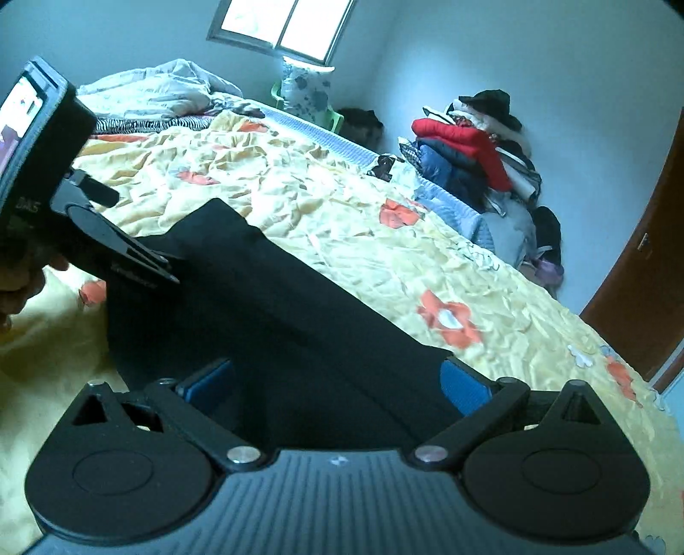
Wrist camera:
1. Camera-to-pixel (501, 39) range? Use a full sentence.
Pixel (501, 39) has a depth from the camera of 177 centimetres.
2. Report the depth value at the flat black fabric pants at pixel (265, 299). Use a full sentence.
The range from the camera to the flat black fabric pants at pixel (265, 299) is 25 centimetres.
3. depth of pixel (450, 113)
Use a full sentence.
The estimated depth of pixel (450, 113) from the camera is 197 centimetres.
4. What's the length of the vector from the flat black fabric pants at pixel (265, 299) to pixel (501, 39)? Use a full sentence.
The distance separating the flat black fabric pants at pixel (265, 299) and pixel (501, 39) is roughly 289 centimetres.
